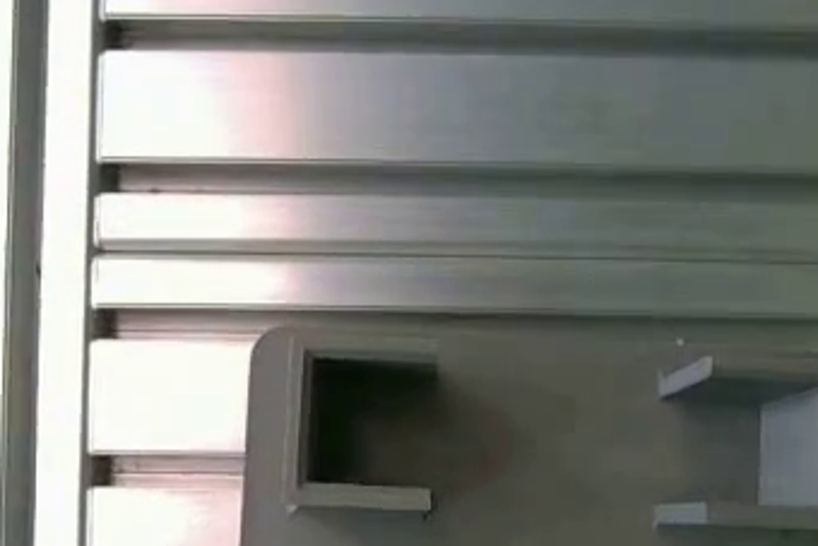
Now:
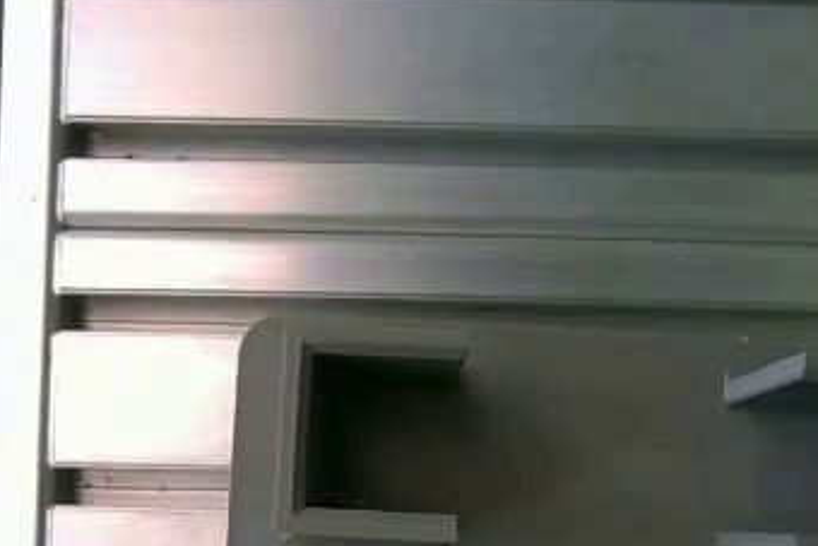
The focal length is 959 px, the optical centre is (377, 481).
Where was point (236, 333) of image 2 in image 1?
[249, 340]
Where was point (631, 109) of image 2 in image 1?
[581, 148]
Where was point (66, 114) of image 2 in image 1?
[101, 155]
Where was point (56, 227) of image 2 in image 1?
[93, 251]
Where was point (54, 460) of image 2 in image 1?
[93, 449]
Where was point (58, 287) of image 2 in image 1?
[95, 303]
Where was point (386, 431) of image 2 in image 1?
[375, 422]
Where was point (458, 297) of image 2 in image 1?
[435, 308]
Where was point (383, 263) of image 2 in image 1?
[372, 280]
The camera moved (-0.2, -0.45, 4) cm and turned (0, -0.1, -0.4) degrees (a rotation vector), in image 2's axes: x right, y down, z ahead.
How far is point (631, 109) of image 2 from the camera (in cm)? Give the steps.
Match in image 1: (581, 148)
Lens distortion: small
Corrected for the turn = (581, 148) rotated by (0, 0.1, 0.4) degrees = (585, 149)
Parallax in x = 585 - 631 = -46 px
Pixels from centre = 585 - 377 = 208 px
Depth = (focal length * move right - pixels from centre * move ahead) / parallax = (959 * (-0.2) - 208 * 4) / (-46) = (-191.8 - 832) / (-46) = -1023.8 / (-46) = 22.3 cm
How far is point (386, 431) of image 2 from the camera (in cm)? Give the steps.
Match in image 1: (375, 422)
Lens distortion: small
Corrected for the turn = (375, 422) rotated by (0, 0.1, 0.4) degrees = (377, 422)
Parallax in x = 377 - 386 = -9 px, too small to triangulate
Depth by eye: about 21.1 cm
